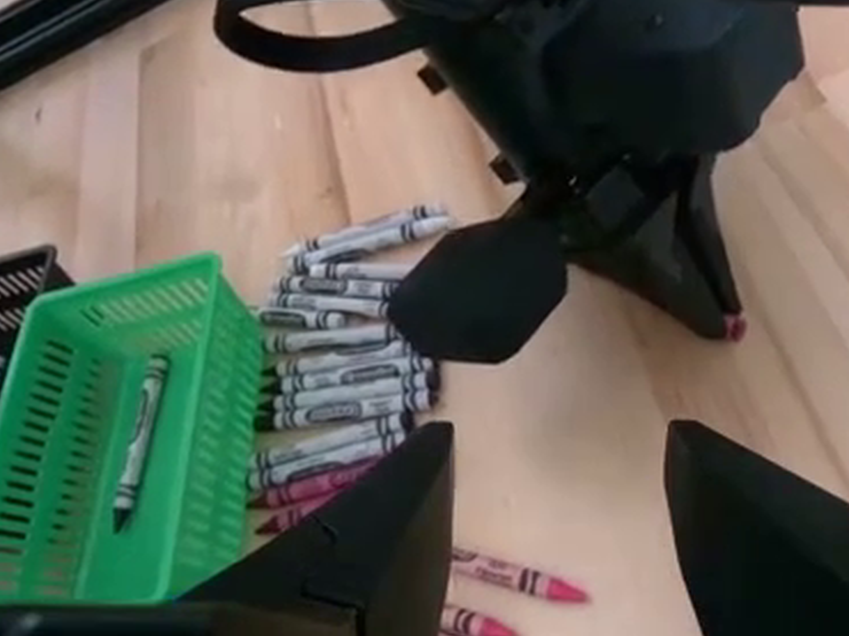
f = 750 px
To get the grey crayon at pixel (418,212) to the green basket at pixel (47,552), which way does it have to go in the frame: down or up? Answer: down
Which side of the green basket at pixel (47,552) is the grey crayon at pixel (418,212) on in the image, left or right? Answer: right
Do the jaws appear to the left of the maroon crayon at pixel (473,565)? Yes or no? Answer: no
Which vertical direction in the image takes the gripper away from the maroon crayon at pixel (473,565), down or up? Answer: up
